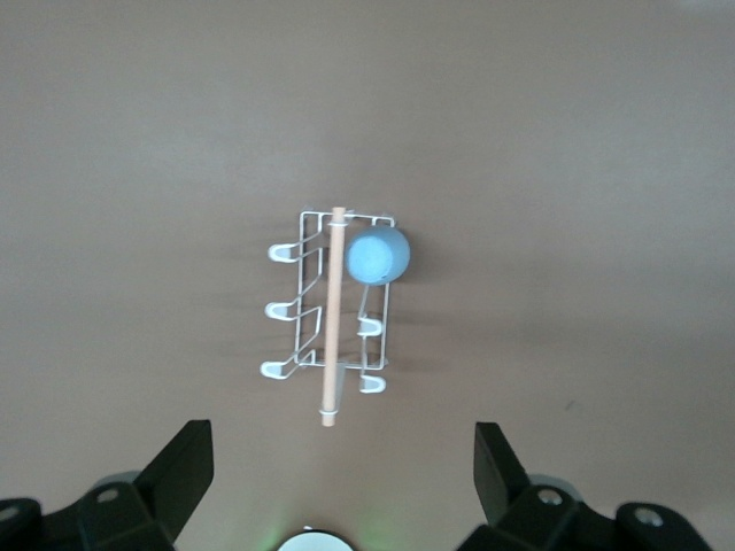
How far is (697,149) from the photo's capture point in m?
0.613

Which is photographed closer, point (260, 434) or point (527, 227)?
point (527, 227)

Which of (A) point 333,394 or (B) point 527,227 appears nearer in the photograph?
(A) point 333,394

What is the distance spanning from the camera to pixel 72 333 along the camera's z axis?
0.677m

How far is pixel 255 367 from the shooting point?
2.242 ft

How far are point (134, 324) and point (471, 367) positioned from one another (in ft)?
1.694

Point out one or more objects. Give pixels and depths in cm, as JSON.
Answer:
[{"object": "holder", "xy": [333, 321], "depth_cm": 48.8}, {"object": "cup", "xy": [378, 255], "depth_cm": 48.8}]

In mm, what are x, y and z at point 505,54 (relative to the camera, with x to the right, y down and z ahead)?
(181, -304, 594)

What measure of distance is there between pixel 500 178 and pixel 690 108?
0.272 m

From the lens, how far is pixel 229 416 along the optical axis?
699 mm

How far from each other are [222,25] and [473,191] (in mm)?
408

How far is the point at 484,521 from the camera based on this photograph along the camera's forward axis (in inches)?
28.62

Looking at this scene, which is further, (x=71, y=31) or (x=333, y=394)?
(x=71, y=31)

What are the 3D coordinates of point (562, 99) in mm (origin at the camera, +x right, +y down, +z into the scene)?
(261, -248, 604)

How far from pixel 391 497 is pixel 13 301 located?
0.661m

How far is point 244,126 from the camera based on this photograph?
24.28 inches

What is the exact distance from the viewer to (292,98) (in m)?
0.609

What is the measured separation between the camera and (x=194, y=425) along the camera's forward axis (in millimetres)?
143
